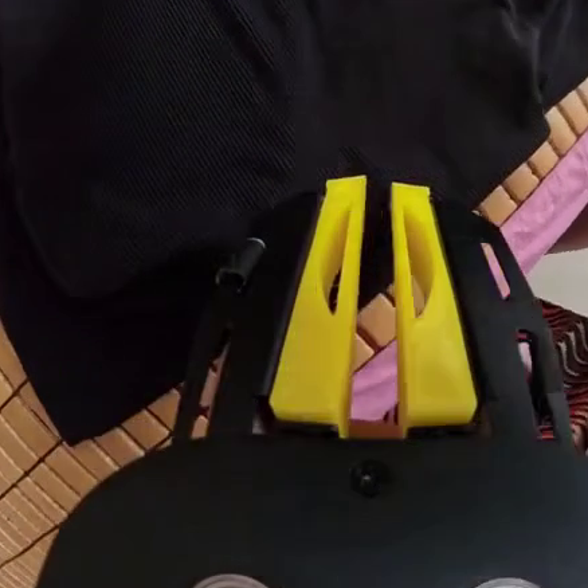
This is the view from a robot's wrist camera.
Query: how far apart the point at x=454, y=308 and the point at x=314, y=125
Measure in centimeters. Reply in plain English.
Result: Straight-line distance, the point at x=454, y=308 to the point at x=314, y=125: 10.5 cm.
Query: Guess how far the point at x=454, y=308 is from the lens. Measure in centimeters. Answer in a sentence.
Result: The range from the camera to the point at x=454, y=308 is 7.8 cm.
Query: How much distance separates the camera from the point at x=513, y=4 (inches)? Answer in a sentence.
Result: From where the picture was taken, the point at x=513, y=4 is about 5.3 in away.
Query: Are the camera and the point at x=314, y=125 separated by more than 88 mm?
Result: yes
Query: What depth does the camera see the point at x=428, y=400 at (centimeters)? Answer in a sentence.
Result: The z-distance from the camera to the point at x=428, y=400 is 6.7 cm.
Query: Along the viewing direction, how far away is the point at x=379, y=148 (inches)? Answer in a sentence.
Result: From the viewpoint of this photo, the point at x=379, y=148 is 6.1 in away.
